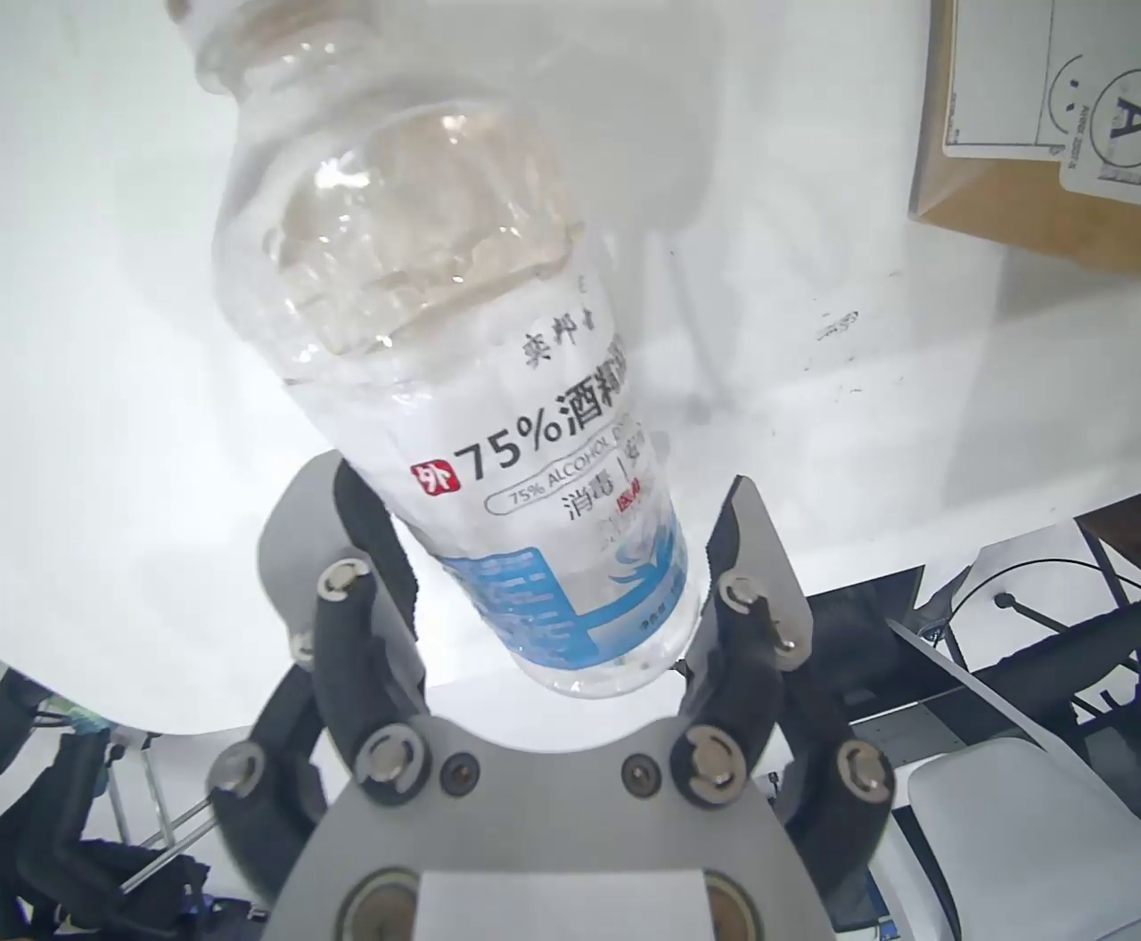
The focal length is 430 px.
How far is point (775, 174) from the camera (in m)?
0.102
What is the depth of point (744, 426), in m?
0.149
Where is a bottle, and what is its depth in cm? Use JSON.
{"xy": [402, 233], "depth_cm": 6.0}
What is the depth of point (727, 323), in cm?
12.5
